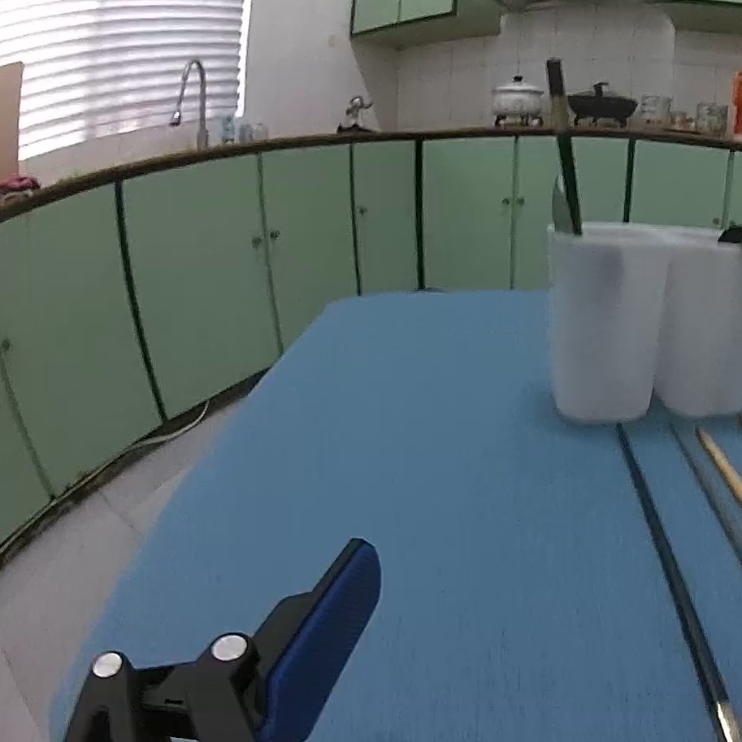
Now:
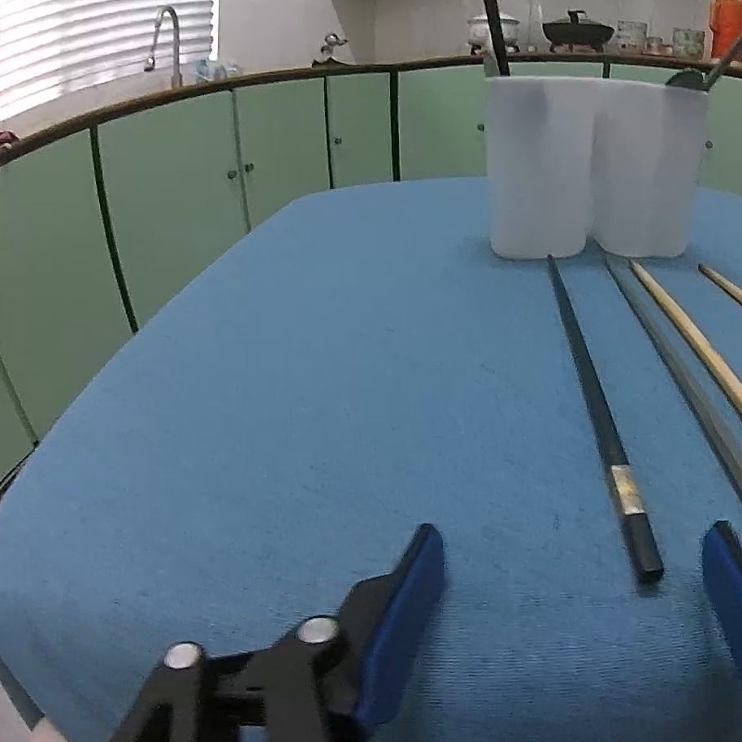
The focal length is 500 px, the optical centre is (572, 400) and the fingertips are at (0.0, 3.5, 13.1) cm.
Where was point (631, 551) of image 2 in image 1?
out of view
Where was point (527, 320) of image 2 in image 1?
[609, 516]
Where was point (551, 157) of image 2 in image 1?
[623, 322]
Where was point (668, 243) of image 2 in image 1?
[730, 398]
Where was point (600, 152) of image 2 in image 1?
[670, 313]
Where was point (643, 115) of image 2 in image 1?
[715, 278]
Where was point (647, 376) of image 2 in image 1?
[730, 586]
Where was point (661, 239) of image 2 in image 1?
[724, 399]
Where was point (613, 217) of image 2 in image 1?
[677, 372]
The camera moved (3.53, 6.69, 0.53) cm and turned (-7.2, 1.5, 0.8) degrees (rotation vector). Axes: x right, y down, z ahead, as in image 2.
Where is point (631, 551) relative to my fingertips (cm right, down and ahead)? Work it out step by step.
Match in image 1: out of view, so can't triangulate
Estimated depth ≈ 13.5 cm
Right of the camera = (x - centre x) × depth / focal length = (631 - 572) × 13.5 / 500 = 1.6 cm
Down from the camera = (y - centre y) × depth / focal length = (551 - 400) × 13.5 / 500 = 4.1 cm
Offset = (right, down, depth) - fingertips = (1.6, 4.1, 13.5) - (0.0, 3.5, 13.1) = (1.6, 0.6, 0.4) cm
Between the fingers? yes
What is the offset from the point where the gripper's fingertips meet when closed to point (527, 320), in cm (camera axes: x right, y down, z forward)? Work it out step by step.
Match in image 1: (609, 516)
Lens distortion: small
With the camera's turn undone = (609, 516) rotated by (7.2, -1.5, -0.8) degrees = (596, 451)
Disparity in y = 451 - 320 = 131 px
Pixels from centre = 451 - 400 = 51 px
Depth = (focal length × move down - pixels from centre × move ahead) / disparity = (500 × 6.69 - 51 × 0.53) / 131 = (3345 - 27.03) / 131 = 3317.97 / 131 = 25.3 cm
Right of the camera = (x - centre x) × depth / focal length = (527 - 572) × 25.3 / 500 = -2.3 cm
Down from the camera = (y - centre y) × depth / focal length = (320 - 400) × 25.3 / 500 = -4.0 cm
Offset = (right, down, depth) - fingertips = (-2.3, -4.0, 25.3) - (0.0, 3.5, 13.1) = (-2.3, -7.5, 12.2) cm
Between the fingers? no
